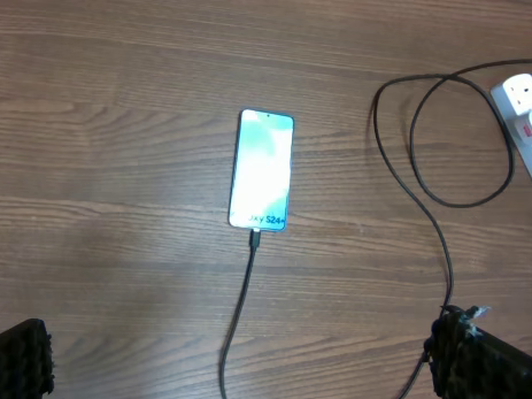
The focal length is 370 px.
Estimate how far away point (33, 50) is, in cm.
46.2
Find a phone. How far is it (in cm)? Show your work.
Location: (261, 178)
Edges: (256, 228), (269, 112)
Span in pixels = √((269 - 256)² + (228 - 112)²) = 117 px
Actual span ≈ 15.6 cm
Distance = focal length · actual span / span in pixels = 370 · 15.6 / 117 = 49.3 cm
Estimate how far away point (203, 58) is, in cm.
50.2
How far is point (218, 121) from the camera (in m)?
0.497
